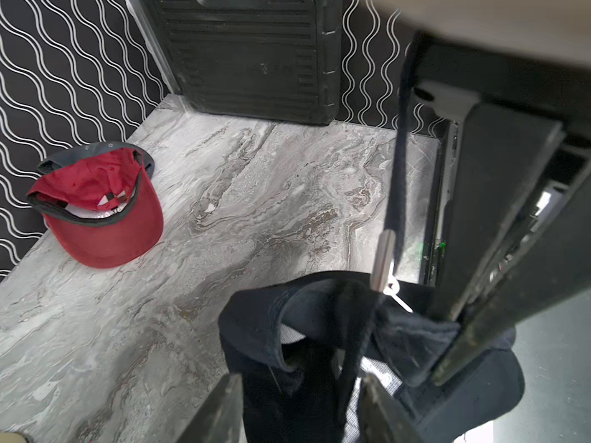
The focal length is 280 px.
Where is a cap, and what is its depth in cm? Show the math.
Pixel: (95, 200)
Opposite edges: (81, 158), (112, 267)
Apparent size = √((112 - 81)² + (267 - 158)²) = 113 px
Actual size ≈ 21.6 cm
Depth = focal length · actual size / apparent size = 280 · 21.6 / 113 = 53.5 cm
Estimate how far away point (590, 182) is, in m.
0.072
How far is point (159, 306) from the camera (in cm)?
45.8
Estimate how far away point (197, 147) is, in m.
0.643
